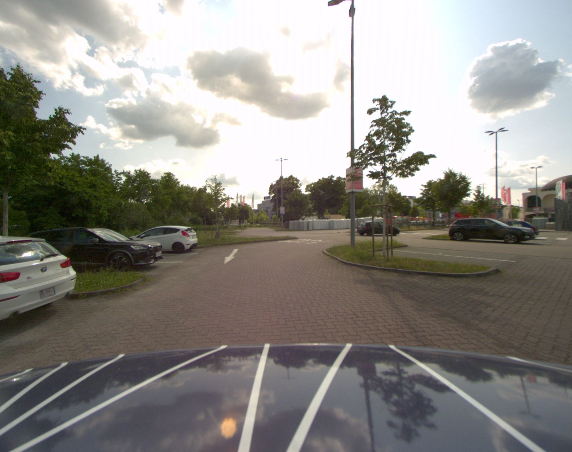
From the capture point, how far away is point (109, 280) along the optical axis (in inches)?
251

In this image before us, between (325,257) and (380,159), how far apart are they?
4.38 m

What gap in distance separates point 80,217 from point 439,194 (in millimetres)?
26332

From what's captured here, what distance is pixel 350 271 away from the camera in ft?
26.5

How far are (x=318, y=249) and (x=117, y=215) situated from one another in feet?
61.1

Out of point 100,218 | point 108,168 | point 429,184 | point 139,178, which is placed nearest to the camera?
point 100,218

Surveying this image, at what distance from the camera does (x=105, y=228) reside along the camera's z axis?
2114 cm

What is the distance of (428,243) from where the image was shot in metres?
16.4

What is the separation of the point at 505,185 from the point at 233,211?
80346 millimetres

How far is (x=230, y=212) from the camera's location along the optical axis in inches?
2245

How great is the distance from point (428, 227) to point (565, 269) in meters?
33.3

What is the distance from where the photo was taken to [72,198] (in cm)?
1408

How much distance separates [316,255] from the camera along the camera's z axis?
11894 mm

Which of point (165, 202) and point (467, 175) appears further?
point (165, 202)

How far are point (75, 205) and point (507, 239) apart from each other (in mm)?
27521

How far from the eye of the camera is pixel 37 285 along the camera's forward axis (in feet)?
11.7

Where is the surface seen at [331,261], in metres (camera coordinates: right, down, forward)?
(1.73, 1.39, 9.72)

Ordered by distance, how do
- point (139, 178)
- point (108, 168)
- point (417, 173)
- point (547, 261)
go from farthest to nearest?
1. point (139, 178)
2. point (108, 168)
3. point (547, 261)
4. point (417, 173)

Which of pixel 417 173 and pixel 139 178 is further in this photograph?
pixel 139 178

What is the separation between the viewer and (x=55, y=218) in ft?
45.5

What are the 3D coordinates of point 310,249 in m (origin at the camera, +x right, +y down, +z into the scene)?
(1.34, 1.34, 14.17)

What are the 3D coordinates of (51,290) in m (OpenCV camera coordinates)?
(-3.99, 1.09, 3.81)
